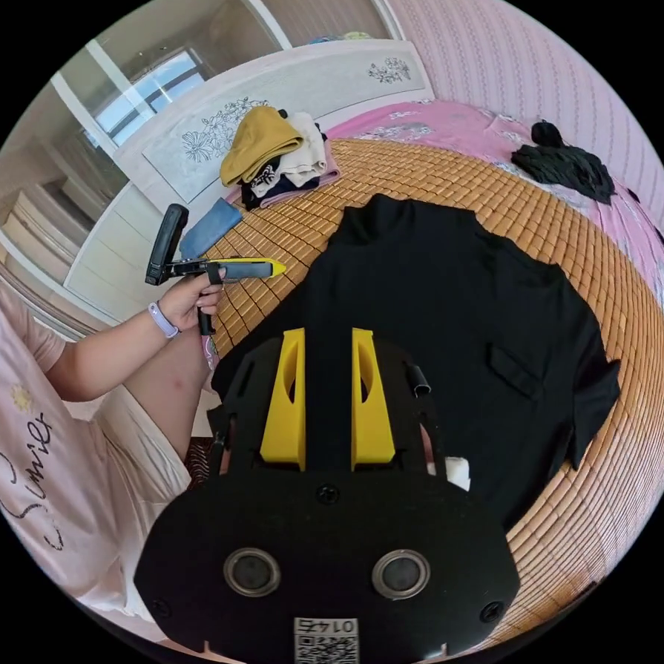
I want to know how far point (331, 301) is from the camera. Give it in centimeters.
Answer:
around 32.6 cm
From the camera, how far is point (249, 222)? Give it in centimeters.
Answer:
around 56.2 cm
depth from camera for point (352, 195)
Give it in centimeters.
Answer:
around 44.9 cm
Give the depth of point (452, 195) relative to the camera. Give it in centimeters.
Answer:
around 35.4 cm
Find the depth of point (218, 222). Give it in centimeters.
Answer:
around 60.4 cm
what is distance between point (331, 301) and point (379, 377)
Give it in centimeters.
Answer:
around 25.2 cm
